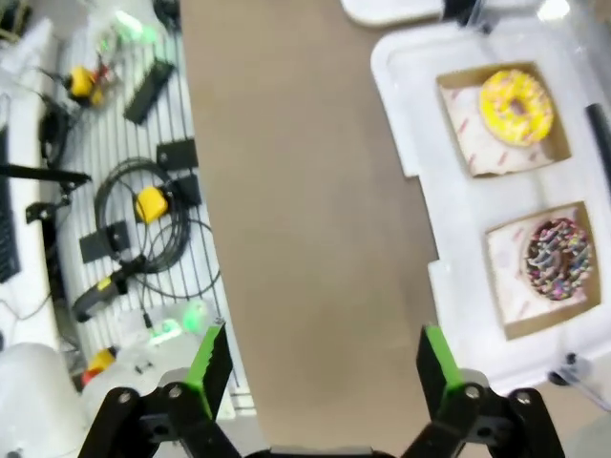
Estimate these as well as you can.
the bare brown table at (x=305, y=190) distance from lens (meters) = 0.42
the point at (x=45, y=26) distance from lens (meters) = 0.68
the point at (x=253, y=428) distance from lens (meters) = 0.72
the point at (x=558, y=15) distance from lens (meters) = 0.33
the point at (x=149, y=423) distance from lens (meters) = 0.09
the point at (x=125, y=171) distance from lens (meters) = 0.62
